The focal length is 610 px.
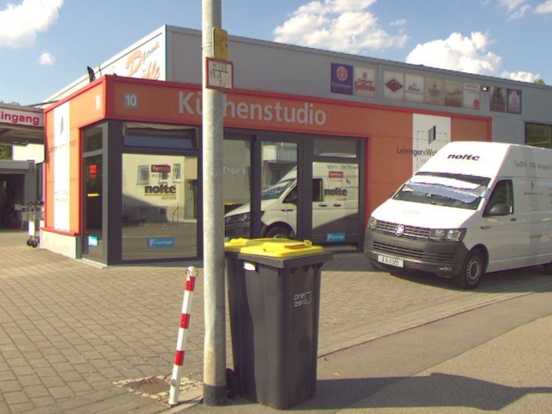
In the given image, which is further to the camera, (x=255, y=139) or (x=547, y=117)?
(x=547, y=117)

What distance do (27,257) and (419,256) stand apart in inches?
283

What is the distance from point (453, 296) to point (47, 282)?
5856mm

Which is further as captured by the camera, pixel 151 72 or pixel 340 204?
pixel 340 204

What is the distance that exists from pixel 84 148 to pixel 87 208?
3.64ft

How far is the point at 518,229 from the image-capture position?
11.1m

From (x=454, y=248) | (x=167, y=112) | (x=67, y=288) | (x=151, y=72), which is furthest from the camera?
(x=151, y=72)

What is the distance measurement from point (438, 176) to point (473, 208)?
1142mm

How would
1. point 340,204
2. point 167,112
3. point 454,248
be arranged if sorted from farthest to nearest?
point 340,204 > point 167,112 > point 454,248

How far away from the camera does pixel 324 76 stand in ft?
47.8

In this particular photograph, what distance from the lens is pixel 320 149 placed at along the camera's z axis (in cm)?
1278

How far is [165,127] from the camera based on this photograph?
36.1ft

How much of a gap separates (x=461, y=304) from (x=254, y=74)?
7129 millimetres

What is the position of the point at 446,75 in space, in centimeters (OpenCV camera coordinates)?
(455, -342, 1693)

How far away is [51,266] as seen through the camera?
9.99m

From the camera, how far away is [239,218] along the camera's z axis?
1307 cm

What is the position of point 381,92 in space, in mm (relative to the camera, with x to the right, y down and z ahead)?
(2617, -2763, 15612)

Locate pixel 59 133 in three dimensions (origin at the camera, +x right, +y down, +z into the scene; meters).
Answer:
(-4.70, -1.53, 12.73)

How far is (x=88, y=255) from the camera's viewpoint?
36.6 ft

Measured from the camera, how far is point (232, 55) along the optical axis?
4135 mm

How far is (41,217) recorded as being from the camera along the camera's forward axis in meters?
14.2

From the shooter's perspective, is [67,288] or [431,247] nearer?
[67,288]

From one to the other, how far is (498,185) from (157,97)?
6296 millimetres
